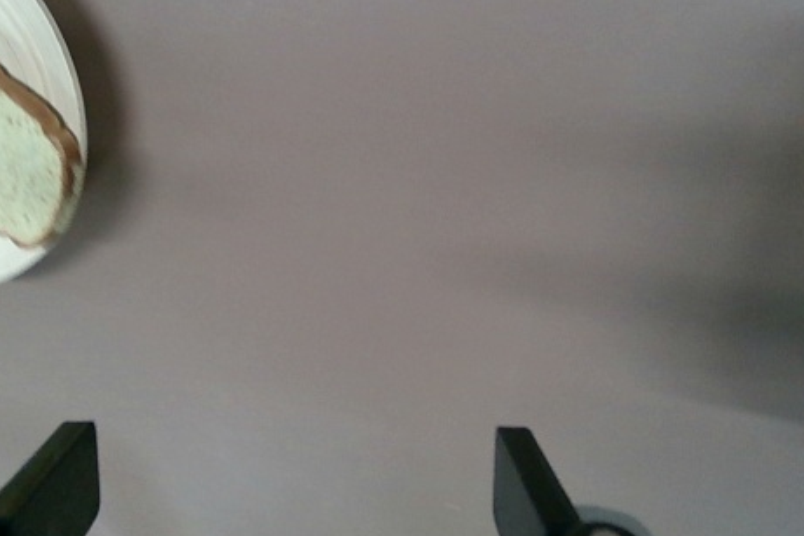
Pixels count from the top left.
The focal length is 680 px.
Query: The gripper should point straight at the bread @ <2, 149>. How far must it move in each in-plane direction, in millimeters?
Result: left 244 millimetres / up 54 millimetres
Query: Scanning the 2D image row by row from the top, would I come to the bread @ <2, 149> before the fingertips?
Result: yes
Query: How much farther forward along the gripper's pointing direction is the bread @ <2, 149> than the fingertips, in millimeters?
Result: 350 millimetres
